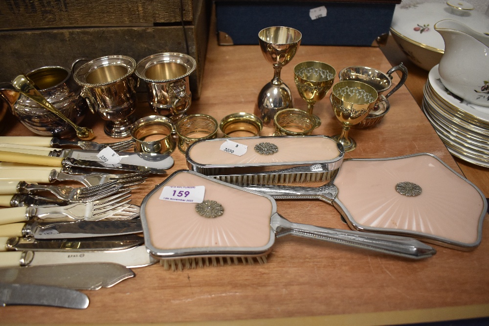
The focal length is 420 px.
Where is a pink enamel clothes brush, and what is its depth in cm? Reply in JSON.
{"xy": [235, 224], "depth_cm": 32.8}
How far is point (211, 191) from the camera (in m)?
0.353
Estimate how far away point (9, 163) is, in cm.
39.4
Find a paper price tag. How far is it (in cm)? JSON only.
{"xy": [183, 194], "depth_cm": 34.6}
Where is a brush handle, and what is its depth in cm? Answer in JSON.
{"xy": [355, 239], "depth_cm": 32.1}
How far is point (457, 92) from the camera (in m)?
0.424
